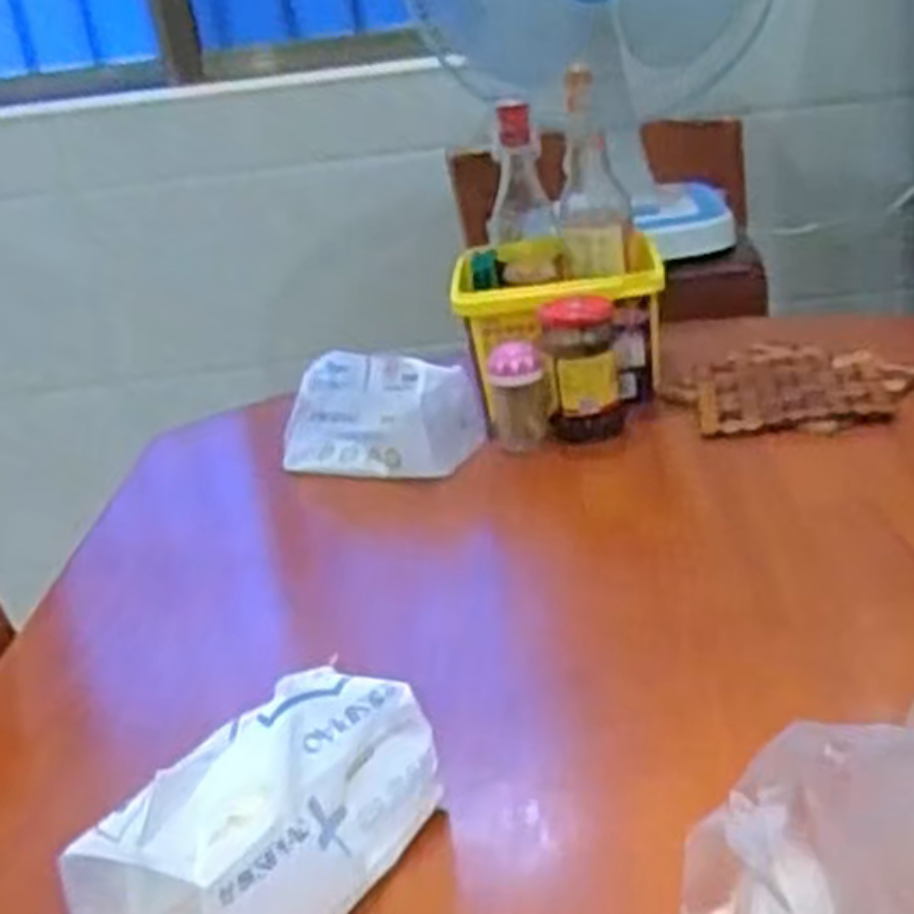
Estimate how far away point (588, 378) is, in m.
1.073
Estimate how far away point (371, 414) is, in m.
1.047
